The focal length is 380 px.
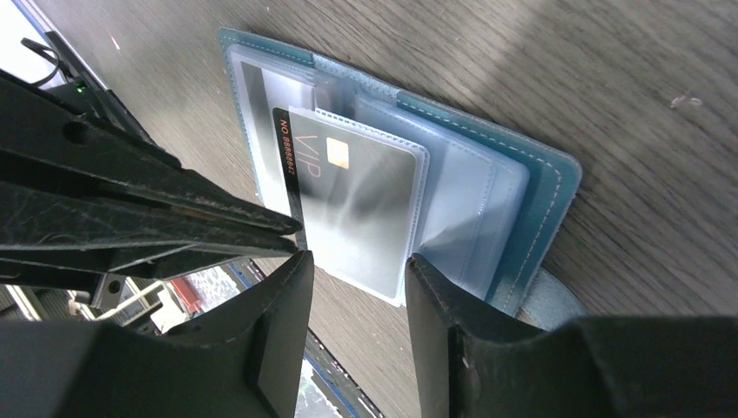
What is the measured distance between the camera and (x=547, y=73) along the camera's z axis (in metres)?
0.088

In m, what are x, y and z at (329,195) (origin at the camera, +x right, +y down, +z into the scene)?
(-0.014, -0.007, 0.147)

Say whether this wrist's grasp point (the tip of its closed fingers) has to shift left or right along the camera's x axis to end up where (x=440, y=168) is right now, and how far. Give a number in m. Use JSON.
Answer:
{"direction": "right", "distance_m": 0.026}

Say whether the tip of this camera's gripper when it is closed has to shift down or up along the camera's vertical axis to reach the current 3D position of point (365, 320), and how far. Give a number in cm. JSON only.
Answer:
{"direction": "down", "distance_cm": 4.9}

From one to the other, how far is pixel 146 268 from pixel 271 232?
0.068 meters

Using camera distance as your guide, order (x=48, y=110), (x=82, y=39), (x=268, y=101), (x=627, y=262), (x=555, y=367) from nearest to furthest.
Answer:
(x=555, y=367)
(x=627, y=262)
(x=48, y=110)
(x=268, y=101)
(x=82, y=39)

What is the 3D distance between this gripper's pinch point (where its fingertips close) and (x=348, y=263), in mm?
22

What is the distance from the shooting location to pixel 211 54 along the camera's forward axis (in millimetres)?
200

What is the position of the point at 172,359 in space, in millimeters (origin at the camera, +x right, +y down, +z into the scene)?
(-23, 17, 44)

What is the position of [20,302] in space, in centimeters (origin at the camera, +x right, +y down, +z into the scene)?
(-296.2, 76.5, 320.7)

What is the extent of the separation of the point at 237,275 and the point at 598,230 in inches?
14.92

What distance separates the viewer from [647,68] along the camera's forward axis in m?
0.074

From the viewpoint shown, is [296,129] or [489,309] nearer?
[489,309]

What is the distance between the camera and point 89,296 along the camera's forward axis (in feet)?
0.535

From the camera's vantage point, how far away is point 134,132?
40.5 cm

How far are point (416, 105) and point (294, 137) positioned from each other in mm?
47

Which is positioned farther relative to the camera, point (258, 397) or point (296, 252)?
point (296, 252)

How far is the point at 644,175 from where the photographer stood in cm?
8.5

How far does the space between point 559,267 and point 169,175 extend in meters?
0.133

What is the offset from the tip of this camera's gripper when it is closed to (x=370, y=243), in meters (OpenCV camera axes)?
(0.005, -0.006, 0.004)

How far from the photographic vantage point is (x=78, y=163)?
0.121 meters

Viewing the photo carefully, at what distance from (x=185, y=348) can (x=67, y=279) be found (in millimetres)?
156

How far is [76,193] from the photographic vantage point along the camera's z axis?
12.7 centimetres

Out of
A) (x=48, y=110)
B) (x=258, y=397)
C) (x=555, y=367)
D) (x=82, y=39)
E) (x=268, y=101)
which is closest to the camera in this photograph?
(x=555, y=367)

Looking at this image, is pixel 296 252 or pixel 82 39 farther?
pixel 82 39

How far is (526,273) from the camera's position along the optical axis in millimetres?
115

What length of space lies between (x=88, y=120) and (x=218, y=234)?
6.5 cm
